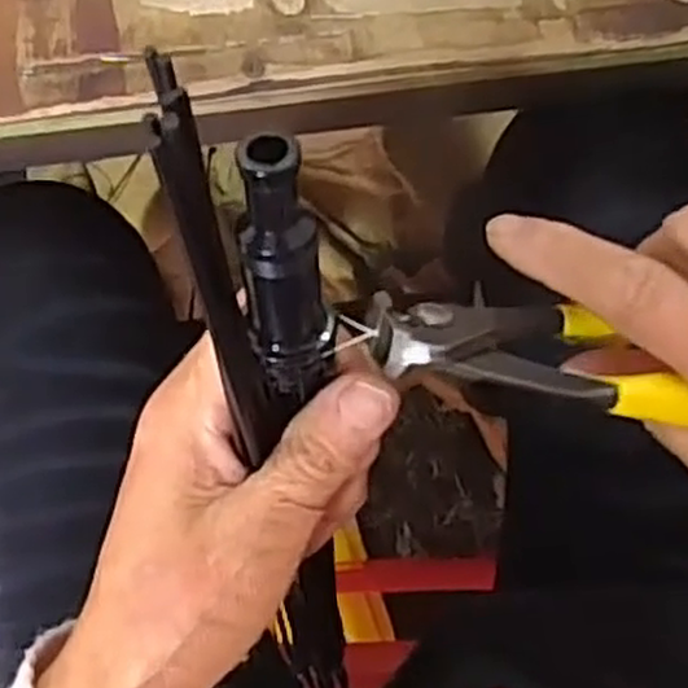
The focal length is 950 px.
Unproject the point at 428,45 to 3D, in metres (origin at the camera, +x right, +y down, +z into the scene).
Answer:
(0.035, -0.125, 0.391)

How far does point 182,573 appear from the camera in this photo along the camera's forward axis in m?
0.25

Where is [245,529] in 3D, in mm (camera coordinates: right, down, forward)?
(-26, 48, 251)

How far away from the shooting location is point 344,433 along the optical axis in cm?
24.8

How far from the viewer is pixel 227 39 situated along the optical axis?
0.39 m

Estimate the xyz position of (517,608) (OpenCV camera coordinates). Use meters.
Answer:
(0.083, 0.126, 0.472)

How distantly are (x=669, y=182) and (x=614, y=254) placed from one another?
24.3 centimetres

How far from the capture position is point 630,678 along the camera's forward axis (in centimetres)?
45.5

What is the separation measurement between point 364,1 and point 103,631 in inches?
10.55

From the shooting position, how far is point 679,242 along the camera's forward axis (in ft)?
0.86

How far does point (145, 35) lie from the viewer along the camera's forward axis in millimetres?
384

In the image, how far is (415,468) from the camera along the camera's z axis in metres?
1.08

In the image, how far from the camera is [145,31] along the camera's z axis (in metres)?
0.38

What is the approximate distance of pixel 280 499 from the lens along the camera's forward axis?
251mm
